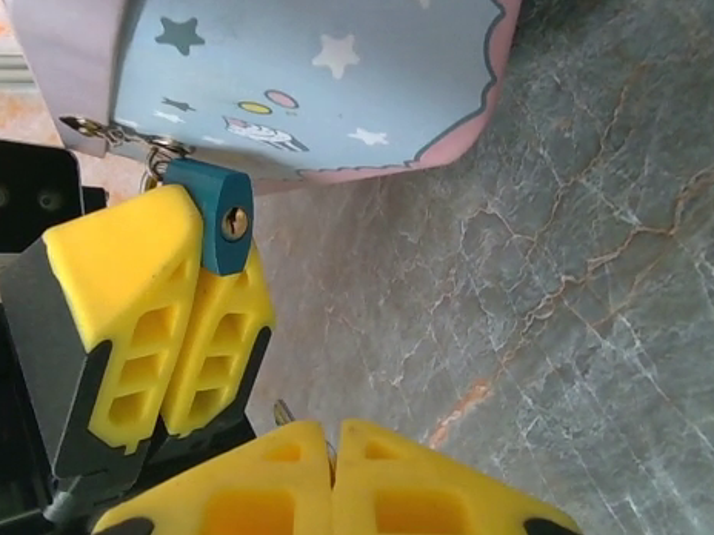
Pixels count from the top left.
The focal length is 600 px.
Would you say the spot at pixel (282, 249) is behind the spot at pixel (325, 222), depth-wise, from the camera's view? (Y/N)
Y

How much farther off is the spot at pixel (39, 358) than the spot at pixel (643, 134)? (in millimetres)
23 millimetres

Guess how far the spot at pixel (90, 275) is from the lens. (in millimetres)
136 millimetres

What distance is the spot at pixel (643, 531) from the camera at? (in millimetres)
136 millimetres

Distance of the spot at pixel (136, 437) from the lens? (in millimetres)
153 millimetres

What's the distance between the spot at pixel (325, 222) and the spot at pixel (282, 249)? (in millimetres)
82 millimetres

